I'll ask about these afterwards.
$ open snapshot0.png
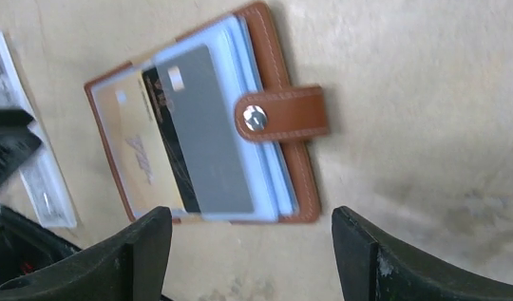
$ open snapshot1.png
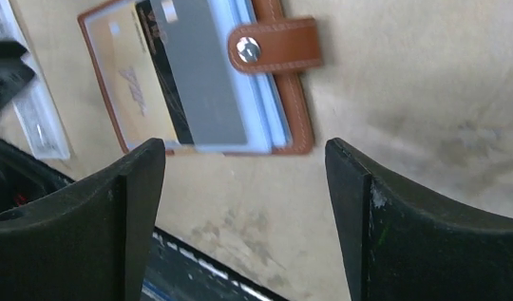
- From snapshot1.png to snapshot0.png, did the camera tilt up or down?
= up
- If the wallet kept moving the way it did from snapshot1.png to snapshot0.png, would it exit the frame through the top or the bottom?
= the bottom
